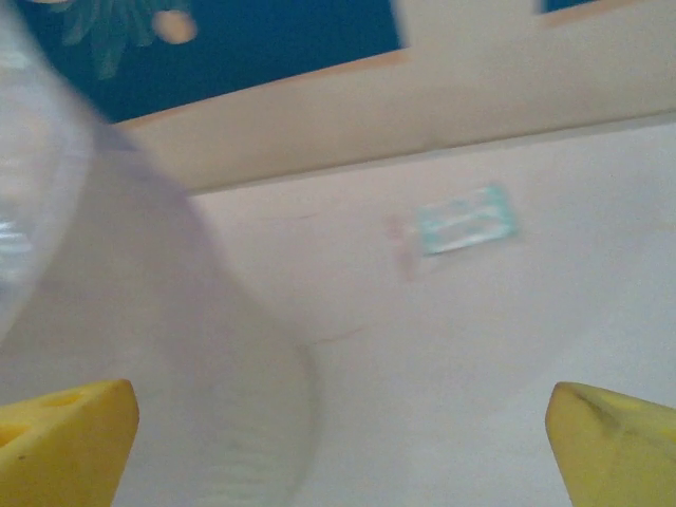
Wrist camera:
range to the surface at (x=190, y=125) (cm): 55
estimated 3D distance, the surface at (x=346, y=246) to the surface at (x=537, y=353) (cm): 22
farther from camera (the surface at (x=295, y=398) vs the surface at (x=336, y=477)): surface at (x=295, y=398)
